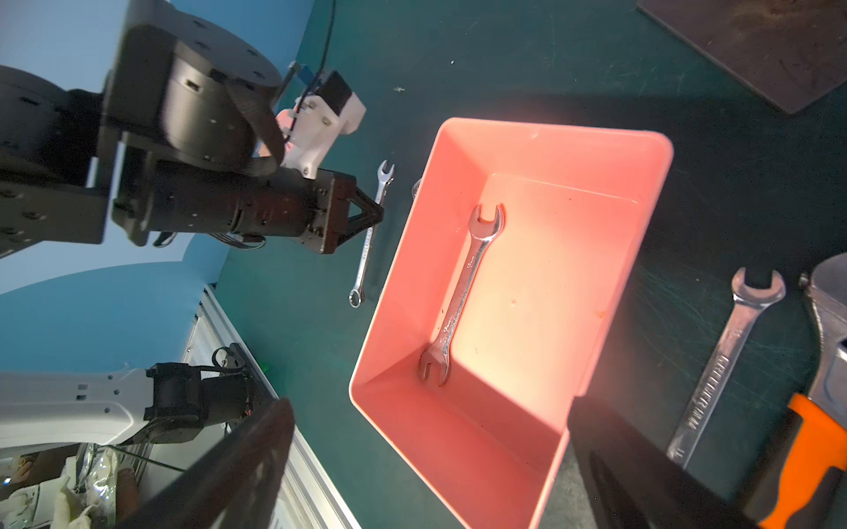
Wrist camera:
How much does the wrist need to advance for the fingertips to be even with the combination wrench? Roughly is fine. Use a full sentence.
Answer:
Along the gripper's pointing direction, the combination wrench lies ahead of the fingertips by 75 mm.
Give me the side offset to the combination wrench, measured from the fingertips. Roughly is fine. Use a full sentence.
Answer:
The side offset from the fingertips to the combination wrench works out to 185 mm right.
